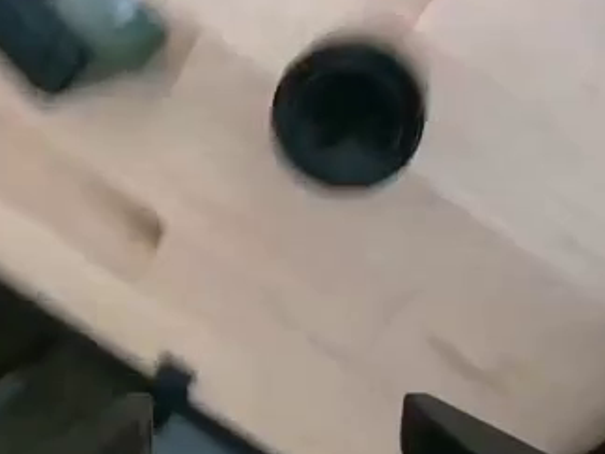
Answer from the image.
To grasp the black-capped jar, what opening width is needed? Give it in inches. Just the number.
1.7
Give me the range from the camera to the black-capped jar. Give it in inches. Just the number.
6.6
